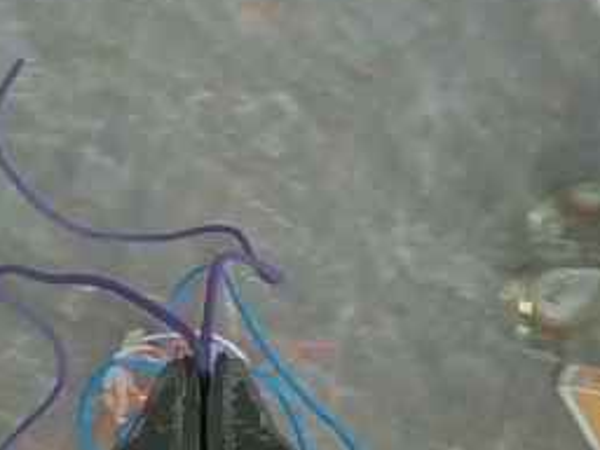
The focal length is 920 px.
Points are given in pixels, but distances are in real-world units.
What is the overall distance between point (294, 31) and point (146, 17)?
99mm

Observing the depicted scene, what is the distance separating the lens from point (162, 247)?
50.2 centimetres

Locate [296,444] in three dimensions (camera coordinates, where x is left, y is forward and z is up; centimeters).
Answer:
(0.3, 55.8, -13.4)

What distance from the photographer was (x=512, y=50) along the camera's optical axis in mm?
673

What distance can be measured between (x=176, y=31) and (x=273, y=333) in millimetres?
183

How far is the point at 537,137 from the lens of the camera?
69.2 centimetres

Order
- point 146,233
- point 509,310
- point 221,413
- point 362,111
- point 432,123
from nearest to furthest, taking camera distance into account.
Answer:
point 221,413 < point 146,233 < point 362,111 < point 432,123 < point 509,310

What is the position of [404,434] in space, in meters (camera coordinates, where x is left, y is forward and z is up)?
(-0.068, 0.613, -0.140)

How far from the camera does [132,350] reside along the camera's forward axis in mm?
489

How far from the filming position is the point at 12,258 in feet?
1.48

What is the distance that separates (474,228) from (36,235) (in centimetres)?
31.9

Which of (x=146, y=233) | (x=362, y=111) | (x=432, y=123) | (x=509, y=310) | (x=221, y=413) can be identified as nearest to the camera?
(x=221, y=413)

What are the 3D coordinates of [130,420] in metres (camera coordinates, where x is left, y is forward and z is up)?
(0.092, 0.485, -0.106)

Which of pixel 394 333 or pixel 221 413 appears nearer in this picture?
pixel 221 413

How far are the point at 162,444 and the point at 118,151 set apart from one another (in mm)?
394

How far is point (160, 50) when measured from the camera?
50.1 centimetres

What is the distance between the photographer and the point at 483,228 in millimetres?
658

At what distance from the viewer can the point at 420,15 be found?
619 mm

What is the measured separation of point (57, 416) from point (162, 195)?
13.1 centimetres

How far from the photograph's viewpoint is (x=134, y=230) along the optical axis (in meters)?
0.49

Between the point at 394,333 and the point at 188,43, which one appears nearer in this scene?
the point at 188,43

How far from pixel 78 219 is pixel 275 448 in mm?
384
